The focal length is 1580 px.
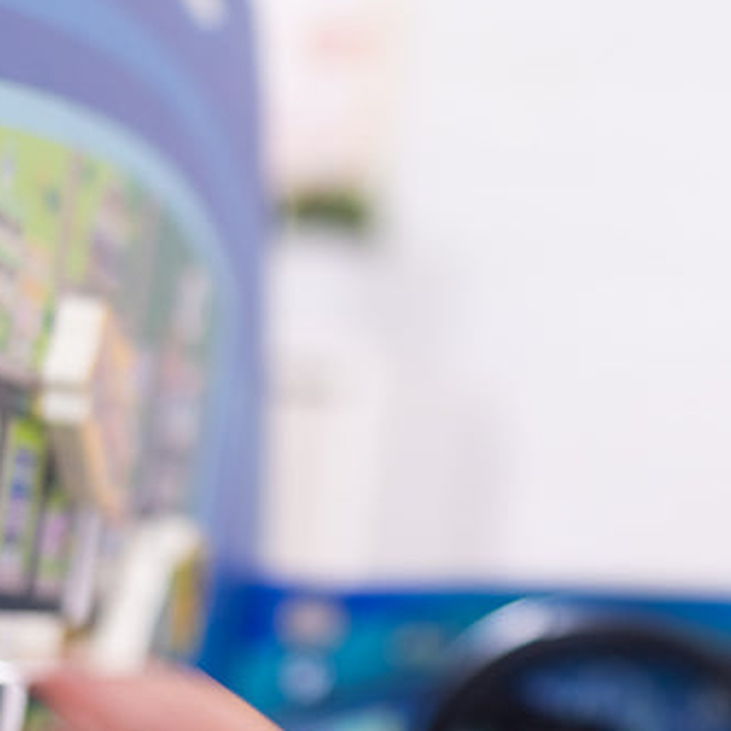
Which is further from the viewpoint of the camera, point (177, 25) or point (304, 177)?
point (304, 177)

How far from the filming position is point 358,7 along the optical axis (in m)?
1.66

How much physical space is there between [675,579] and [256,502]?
22.7 inches

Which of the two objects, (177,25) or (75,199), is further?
(177,25)

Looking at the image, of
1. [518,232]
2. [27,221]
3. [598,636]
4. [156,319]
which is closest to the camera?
[27,221]

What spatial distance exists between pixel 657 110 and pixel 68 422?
1006 mm

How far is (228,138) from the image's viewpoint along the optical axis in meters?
0.77

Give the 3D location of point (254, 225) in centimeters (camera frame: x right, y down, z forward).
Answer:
(-6, -7, 81)

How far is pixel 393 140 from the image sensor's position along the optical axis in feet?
5.25

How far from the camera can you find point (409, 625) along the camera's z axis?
2.98ft

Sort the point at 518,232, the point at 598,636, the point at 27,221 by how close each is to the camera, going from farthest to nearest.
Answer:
the point at 518,232 → the point at 598,636 → the point at 27,221

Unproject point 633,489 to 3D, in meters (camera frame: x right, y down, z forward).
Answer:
(0.24, 0.11, 1.40)

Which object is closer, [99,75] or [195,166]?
[99,75]

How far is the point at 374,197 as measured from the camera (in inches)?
61.9

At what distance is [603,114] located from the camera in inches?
58.1

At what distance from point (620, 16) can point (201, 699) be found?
1286mm

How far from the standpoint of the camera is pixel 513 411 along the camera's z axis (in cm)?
146

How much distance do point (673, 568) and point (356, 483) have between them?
320mm

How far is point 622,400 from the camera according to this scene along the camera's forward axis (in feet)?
4.66

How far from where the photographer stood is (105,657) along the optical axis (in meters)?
0.63

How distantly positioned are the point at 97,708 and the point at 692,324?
116 centimetres

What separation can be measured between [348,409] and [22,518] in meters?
0.96

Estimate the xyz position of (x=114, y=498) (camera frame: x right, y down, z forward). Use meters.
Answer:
(-0.10, 0.05, 0.63)
